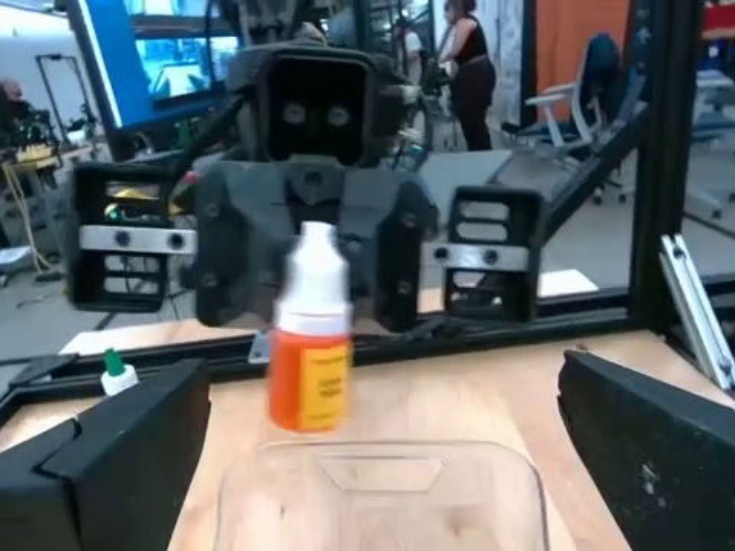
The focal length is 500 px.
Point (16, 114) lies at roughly 3.73 metres from the camera.
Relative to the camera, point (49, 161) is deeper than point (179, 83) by 2.55 metres.
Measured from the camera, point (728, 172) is 3.61 metres away.
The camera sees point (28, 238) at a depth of 3.67 metres.
